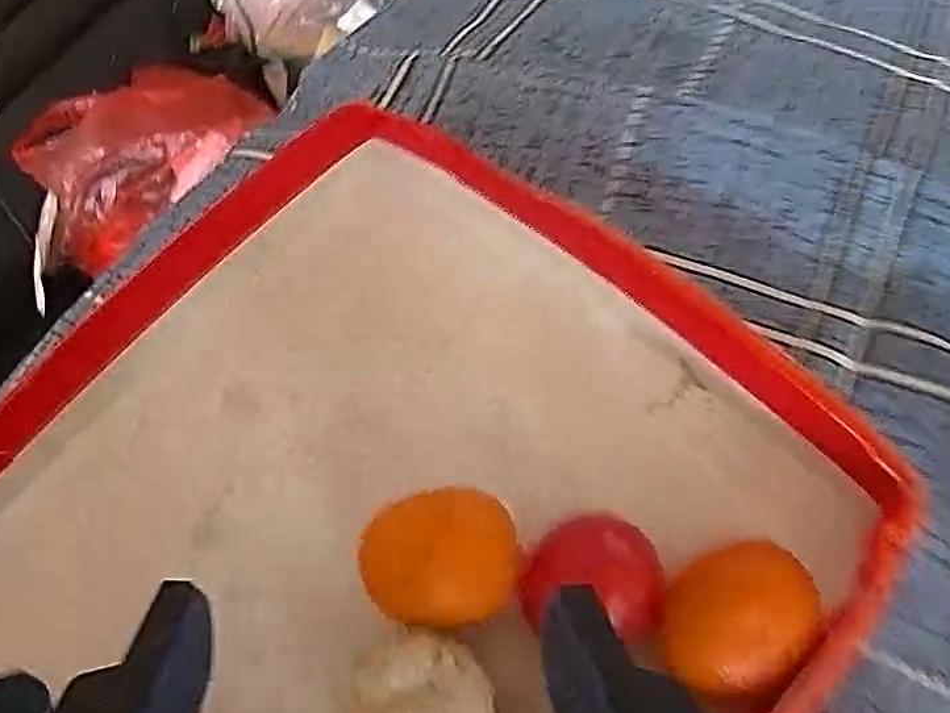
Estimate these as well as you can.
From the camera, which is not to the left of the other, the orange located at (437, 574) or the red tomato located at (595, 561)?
The red tomato
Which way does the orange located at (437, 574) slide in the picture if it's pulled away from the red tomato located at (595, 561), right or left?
Left
